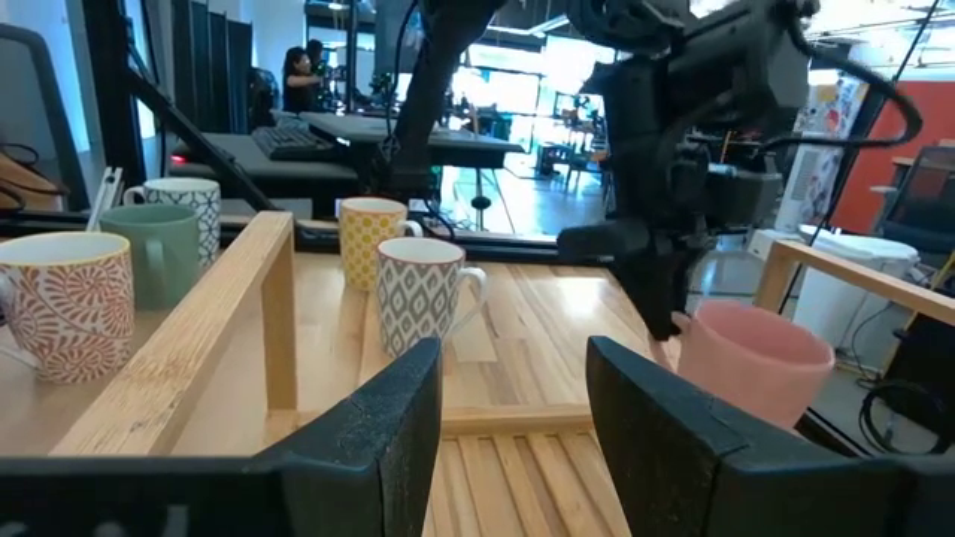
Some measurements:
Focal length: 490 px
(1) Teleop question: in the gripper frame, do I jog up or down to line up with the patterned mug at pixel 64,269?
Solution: down
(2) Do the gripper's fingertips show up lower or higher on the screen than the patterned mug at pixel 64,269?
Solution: lower
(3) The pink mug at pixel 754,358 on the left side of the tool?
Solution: no
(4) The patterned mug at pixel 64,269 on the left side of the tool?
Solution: yes
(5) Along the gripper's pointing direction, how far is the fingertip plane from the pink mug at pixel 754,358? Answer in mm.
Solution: 165
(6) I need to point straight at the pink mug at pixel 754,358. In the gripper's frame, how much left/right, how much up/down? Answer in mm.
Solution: right by 163, down by 99
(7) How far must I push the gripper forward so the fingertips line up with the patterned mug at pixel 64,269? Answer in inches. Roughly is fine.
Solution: 9
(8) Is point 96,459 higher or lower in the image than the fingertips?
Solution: lower
